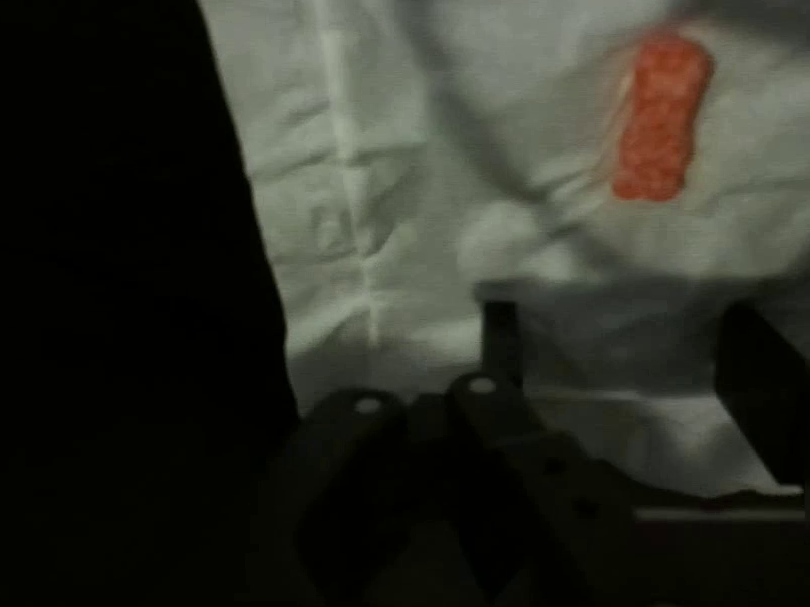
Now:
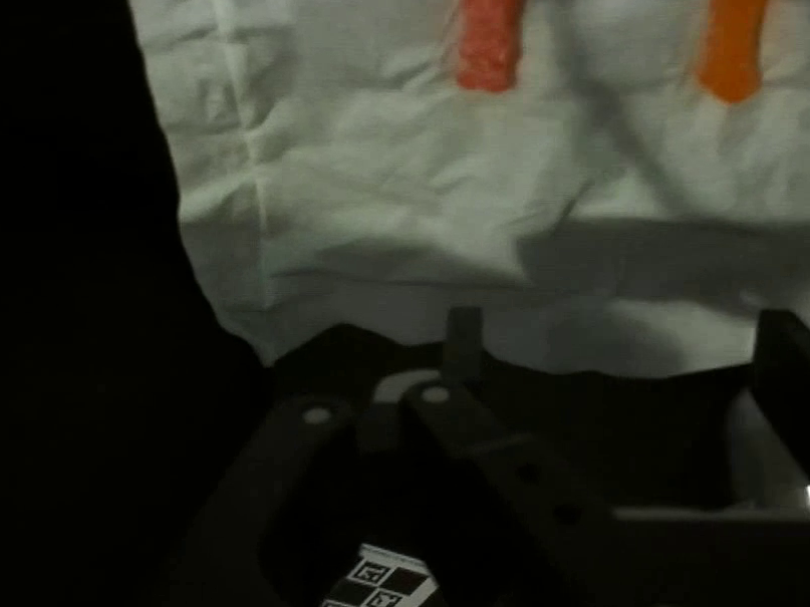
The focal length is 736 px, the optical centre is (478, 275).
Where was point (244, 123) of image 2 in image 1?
[361, 250]
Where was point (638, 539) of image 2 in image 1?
on the gripper
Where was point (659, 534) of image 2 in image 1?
on the gripper
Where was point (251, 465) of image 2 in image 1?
on the gripper
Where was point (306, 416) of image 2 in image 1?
on the gripper
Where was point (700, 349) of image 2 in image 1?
out of view
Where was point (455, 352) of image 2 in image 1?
on the gripper
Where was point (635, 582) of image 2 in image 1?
on the gripper
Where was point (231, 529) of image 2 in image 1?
on the gripper
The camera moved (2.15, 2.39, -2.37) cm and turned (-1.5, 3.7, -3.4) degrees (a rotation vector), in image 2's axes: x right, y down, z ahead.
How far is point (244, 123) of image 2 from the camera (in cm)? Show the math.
In image 1: (361, 250)
Lens distortion: small
With the camera's turn undone = (361, 250) rotated by (1.5, -3.7, 3.4) degrees = (314, 222)
Disparity in y = 222 - 123 = 99 px
Pixels from centre = 222 - 275 = -53 px
Depth = (focal length * move down - pixels from centre * move ahead) / disparity = (736 * 2.39 - (-53) * (-2.37)) / 99 = (1759.04 - 125.61) / 99 = 1633.43 / 99 = 16.5 cm
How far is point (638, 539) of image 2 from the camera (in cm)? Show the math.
In image 1: it moves with the camera, so can't triangulate
Depth by eye ~ 8.3 cm
